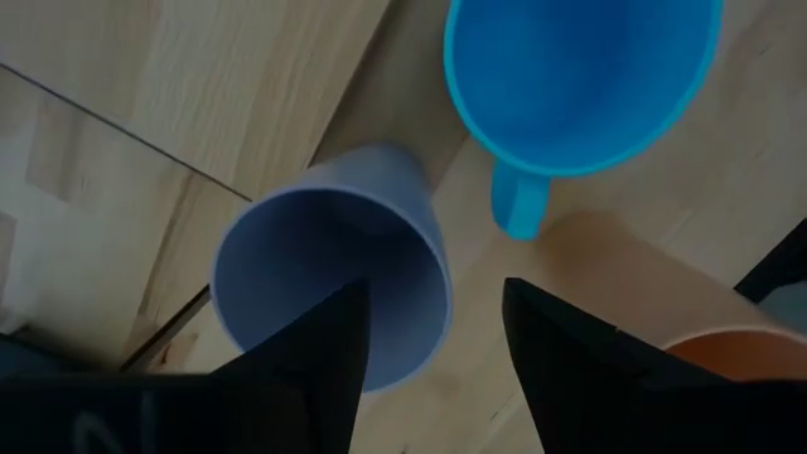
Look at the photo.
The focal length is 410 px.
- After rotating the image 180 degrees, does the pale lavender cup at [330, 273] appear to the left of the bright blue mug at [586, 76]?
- no
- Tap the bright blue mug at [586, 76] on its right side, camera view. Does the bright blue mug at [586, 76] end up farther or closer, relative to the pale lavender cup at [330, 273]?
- closer
